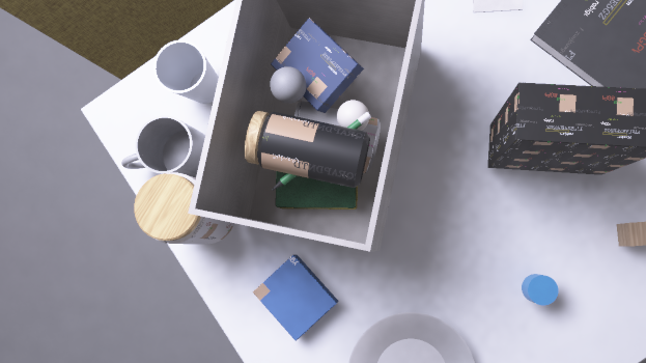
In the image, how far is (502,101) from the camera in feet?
2.698

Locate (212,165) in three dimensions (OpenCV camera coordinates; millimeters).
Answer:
(-123, -18, 664)

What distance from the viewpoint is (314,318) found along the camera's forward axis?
0.795 metres

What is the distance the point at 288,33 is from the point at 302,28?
0.152m

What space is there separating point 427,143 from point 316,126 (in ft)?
0.711

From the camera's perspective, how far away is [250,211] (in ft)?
2.792

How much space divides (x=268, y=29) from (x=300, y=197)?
0.739ft

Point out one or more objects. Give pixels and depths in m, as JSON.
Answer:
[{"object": "cup", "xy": [186, 72], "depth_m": 0.864}, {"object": "ball", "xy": [288, 85], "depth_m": 0.686}, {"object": "mug", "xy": [167, 147], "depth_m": 0.880}, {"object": "block", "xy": [635, 233], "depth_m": 0.736}]

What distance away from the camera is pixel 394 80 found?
845mm

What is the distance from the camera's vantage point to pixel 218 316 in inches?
33.25

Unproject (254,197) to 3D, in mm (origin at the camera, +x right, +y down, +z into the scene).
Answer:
(-98, 24, 854)

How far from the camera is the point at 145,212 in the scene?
720 millimetres

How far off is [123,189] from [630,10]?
1.383 m

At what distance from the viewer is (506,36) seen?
32.76 inches

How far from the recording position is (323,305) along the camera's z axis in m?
0.796
